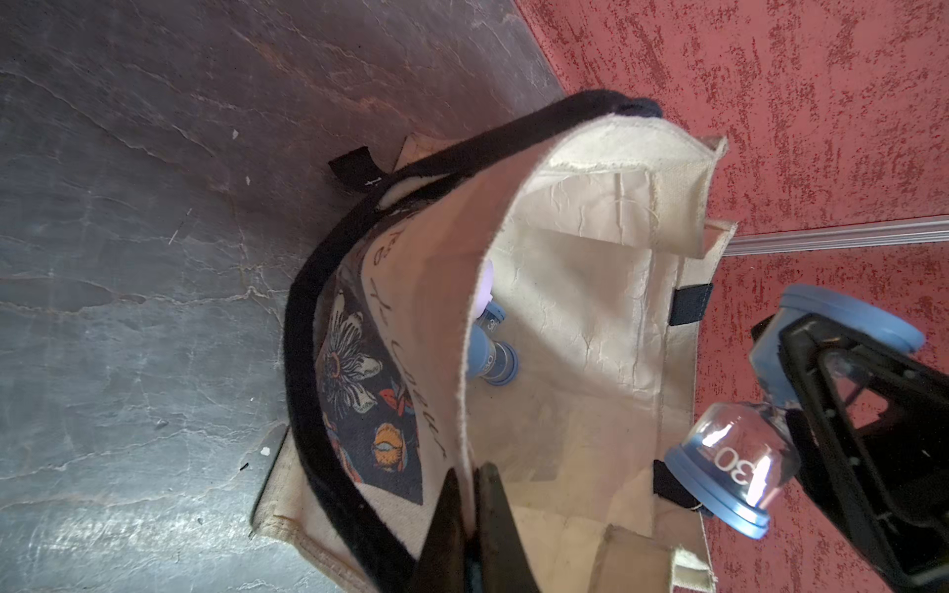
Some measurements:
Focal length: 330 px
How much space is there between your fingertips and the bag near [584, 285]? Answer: About 29.9 centimeters from the bag near [584, 285].
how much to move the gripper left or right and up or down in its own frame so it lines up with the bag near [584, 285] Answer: The gripper should go 12.5 centimeters to the right and 6.7 centimeters down.
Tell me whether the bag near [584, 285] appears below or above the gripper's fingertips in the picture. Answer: In the picture, the bag near [584, 285] is above the gripper's fingertips.
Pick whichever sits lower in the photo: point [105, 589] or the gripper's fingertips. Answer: In the photo, point [105, 589] appears lower than the gripper's fingertips.
